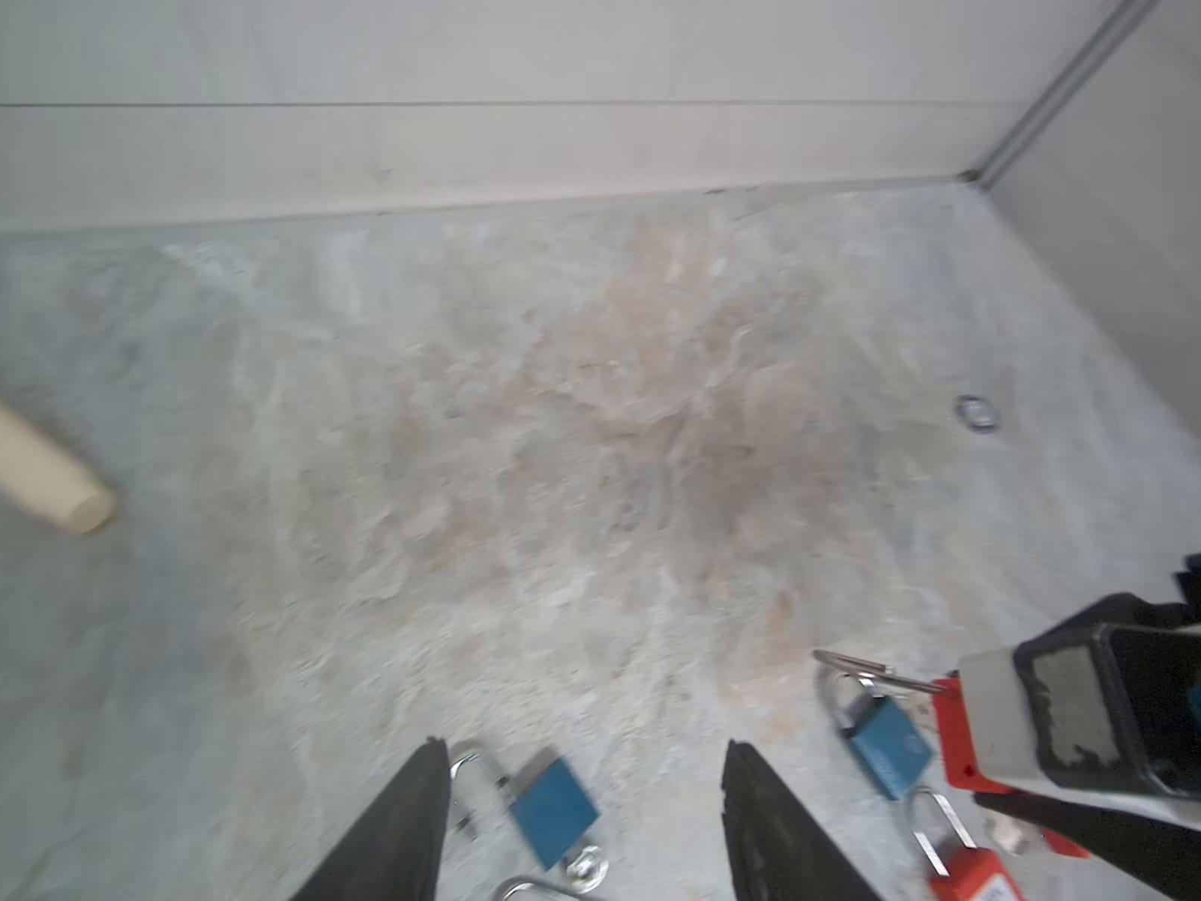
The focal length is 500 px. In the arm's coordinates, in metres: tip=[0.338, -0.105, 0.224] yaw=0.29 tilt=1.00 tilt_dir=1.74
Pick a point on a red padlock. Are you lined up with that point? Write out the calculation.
Red padlock: at (962, 874)
Where the gripper would land if lowered straight down: (504, 786)
Offset right in the picture ≈ 0.263 m
Offset up in the picture ≈ -0.044 m
Picture right, in the arm's axes = (cos(yaw), sin(yaw)) = (cos(0.29), sin(0.29)) = (0.958, 0.286)
Picture up, in the arm's axes = (-sin(yaw), cos(yaw)) = (-0.286, 0.958)
Move = offset right · picture right + offset up · picture up = 0.263 · (0.958, 0.286) + (-0.044) · (-0.286, 0.958) = (0.265, 0.033) m
Goal = tip + move = (0.338, -0.105) + (0.265, 0.033) = (0.603, -0.072) m
Length of the move = √(0.265² + 0.033²) = 0.267 m
Lined up (within 0.02 m)? 0.267 ≥ 0.02, so no
